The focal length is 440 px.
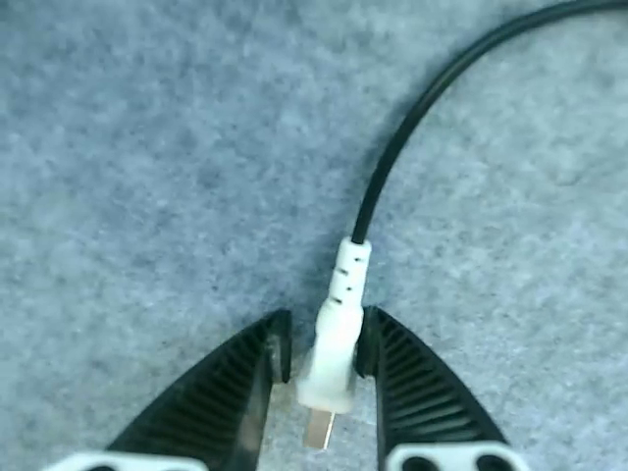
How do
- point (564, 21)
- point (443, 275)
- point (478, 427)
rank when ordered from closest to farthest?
point (478, 427) < point (564, 21) < point (443, 275)

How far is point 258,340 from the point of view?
0.360 feet

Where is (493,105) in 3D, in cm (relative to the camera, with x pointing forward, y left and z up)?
(12.0, -4.4, 3.5)

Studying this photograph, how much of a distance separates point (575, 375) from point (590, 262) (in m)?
0.043

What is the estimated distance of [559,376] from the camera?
152 mm

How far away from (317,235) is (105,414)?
0.104m

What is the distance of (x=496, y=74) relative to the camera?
0.383ft

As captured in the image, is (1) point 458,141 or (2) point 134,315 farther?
(2) point 134,315

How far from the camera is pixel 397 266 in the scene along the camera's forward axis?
13.6 cm

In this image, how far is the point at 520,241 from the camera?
5.27 inches

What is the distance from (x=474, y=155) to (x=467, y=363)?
70 mm

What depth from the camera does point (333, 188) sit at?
0.132m

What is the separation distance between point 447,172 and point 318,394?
0.235 feet

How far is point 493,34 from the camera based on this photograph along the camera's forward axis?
114 mm

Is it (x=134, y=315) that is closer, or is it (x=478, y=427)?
(x=478, y=427)

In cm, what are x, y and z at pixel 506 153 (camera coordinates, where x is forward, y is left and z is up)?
(12.4, -5.0, 2.3)

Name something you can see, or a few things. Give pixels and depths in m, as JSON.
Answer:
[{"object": "two-prong plug", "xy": [332, 367], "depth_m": 0.118}]

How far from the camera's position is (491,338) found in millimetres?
146
